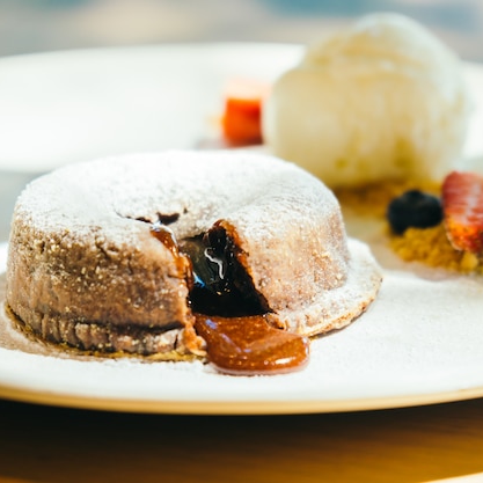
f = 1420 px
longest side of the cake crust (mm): 74
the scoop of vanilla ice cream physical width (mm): 58
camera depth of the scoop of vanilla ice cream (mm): 397
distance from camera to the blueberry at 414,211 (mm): 360
